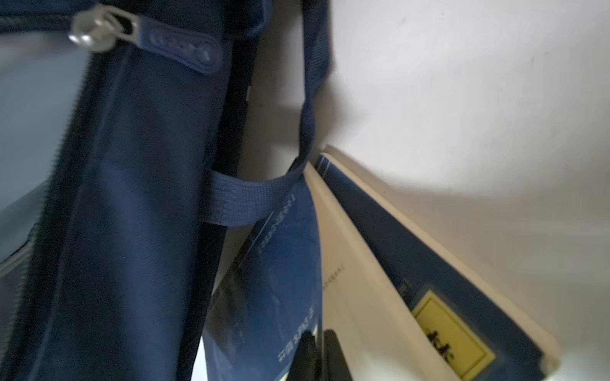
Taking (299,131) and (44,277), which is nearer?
(44,277)

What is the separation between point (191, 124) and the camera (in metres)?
0.12

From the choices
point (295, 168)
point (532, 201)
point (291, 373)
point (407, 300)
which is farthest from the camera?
point (295, 168)

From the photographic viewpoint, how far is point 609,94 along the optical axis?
3.22 inches

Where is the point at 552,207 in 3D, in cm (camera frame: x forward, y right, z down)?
(9.0, 8.9, 0.6)

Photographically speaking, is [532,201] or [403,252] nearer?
[532,201]

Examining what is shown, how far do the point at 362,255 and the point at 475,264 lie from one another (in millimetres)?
47

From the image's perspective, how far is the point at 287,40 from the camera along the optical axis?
0.573ft

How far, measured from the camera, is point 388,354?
111mm

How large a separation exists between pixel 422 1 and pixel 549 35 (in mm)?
53

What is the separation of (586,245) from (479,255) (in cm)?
3.2

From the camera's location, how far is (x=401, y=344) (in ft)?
0.35

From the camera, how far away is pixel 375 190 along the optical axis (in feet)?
0.44

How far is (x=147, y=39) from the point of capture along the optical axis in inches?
4.11

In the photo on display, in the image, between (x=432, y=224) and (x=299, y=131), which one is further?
(x=299, y=131)

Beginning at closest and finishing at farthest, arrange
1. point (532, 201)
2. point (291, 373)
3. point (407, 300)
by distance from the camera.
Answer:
point (291, 373)
point (532, 201)
point (407, 300)

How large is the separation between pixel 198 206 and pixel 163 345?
6.6cm

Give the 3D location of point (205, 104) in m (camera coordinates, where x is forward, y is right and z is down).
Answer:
(0.129, -0.048, -0.039)

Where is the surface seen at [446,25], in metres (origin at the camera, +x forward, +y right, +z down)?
(0.113, 0.062, -0.067)

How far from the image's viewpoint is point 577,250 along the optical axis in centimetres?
8.6

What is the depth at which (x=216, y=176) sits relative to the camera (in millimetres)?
130

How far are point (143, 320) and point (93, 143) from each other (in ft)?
0.24

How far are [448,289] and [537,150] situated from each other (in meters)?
0.06
